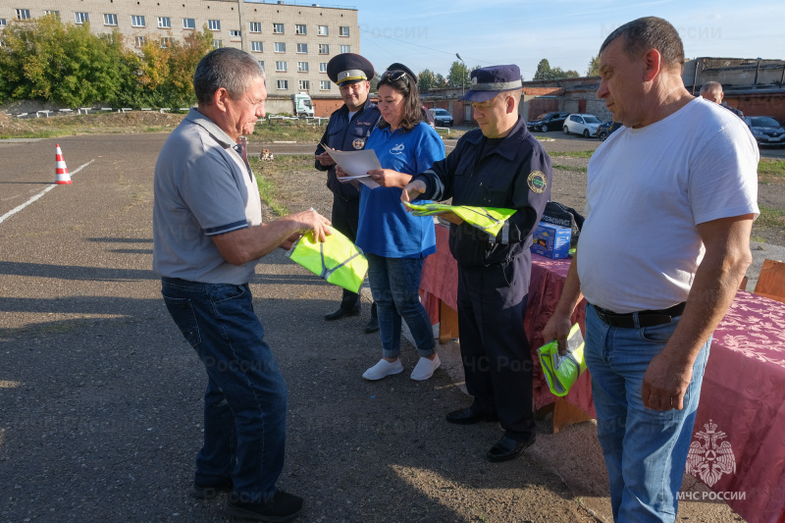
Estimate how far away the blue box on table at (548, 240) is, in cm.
335.5
